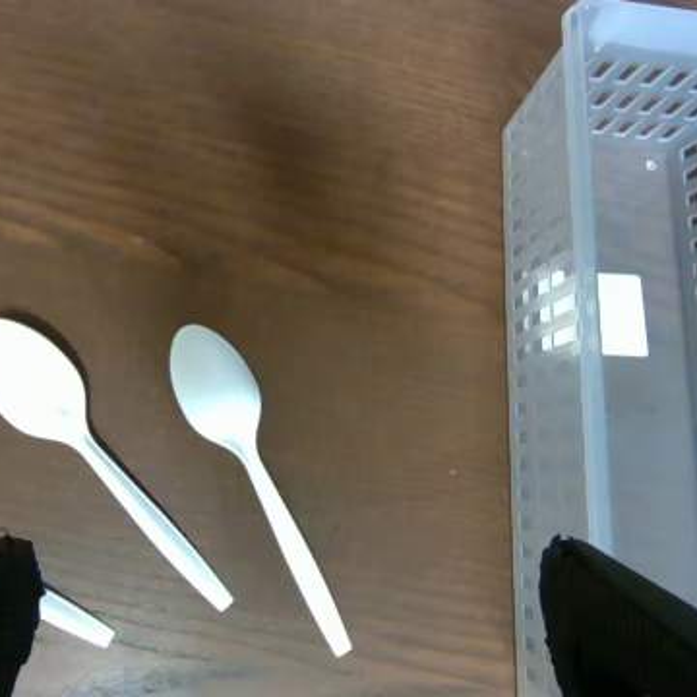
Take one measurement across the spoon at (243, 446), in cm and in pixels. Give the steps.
Actual span ≈ 17.1 cm
Opposite edges: (184, 327), (346, 651)
Span in the image = √((346 - 184)² + (651 - 327)²) = 362 px
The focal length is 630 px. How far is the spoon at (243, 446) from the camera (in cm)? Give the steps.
Distance from the camera = focal length × actual span / span in the image = 630 × 17.1 / 362 = 29.8 cm
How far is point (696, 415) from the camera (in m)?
0.33
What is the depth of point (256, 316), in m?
0.32
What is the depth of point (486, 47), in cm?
36.4
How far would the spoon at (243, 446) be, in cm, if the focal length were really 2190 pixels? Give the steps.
Distance from the camera = focal length × actual span / span in the image = 2190 × 17.1 / 362 = 103.5 cm
